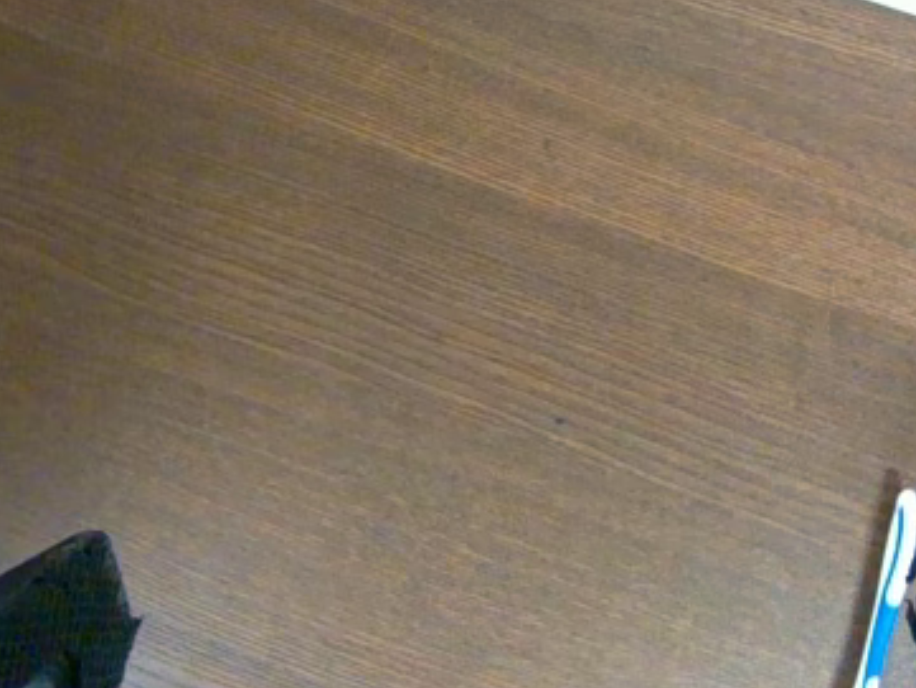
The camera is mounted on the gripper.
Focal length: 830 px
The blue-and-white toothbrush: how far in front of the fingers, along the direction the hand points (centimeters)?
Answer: 21.2 cm
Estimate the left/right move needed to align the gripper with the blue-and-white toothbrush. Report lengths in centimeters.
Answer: 16.8 cm right
